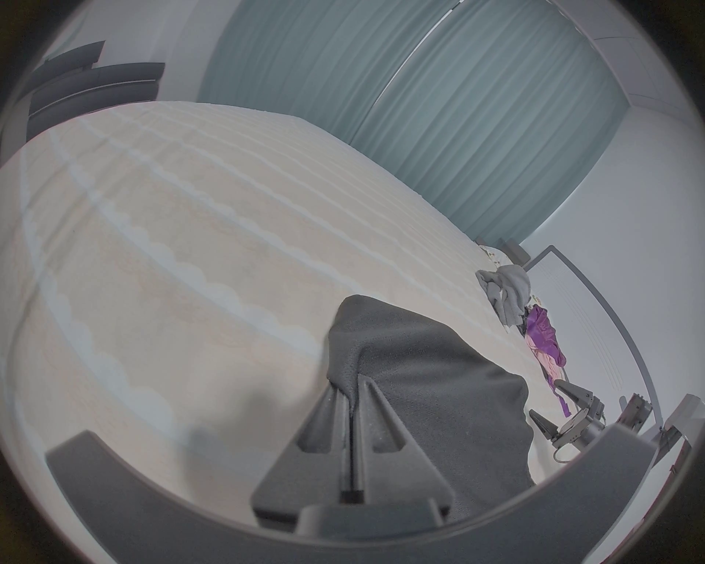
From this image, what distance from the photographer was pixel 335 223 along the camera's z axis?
245mm

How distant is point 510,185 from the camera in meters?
1.116

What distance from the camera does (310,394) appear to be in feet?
0.332

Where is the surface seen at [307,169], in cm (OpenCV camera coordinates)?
(-8.6, -21.8, 32.9)

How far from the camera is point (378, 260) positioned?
242mm

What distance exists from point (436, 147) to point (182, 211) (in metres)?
1.530

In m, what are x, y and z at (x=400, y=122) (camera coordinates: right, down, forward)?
(0.334, -1.114, 1.060)

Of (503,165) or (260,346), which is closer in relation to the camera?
(260,346)

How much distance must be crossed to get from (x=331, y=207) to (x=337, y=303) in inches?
6.78

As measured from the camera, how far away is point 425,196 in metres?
1.350

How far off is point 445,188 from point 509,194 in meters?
0.556

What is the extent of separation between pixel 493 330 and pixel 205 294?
463 mm

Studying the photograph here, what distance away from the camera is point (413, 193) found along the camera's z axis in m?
0.940

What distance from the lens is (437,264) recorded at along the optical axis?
14.51 inches

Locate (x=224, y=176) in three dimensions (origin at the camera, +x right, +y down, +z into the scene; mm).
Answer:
(-153, -127, 184)

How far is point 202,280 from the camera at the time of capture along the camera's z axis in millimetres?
106

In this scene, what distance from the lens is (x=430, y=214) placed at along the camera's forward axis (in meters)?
0.790

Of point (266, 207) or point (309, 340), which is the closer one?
point (309, 340)

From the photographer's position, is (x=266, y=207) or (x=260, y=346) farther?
(x=266, y=207)

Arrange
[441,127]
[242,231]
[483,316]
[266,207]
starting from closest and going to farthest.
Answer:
[242,231]
[266,207]
[483,316]
[441,127]

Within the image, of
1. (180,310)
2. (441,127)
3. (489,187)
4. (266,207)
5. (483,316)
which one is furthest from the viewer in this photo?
(489,187)

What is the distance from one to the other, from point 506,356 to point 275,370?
16.24 inches

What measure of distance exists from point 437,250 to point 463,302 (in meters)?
0.162
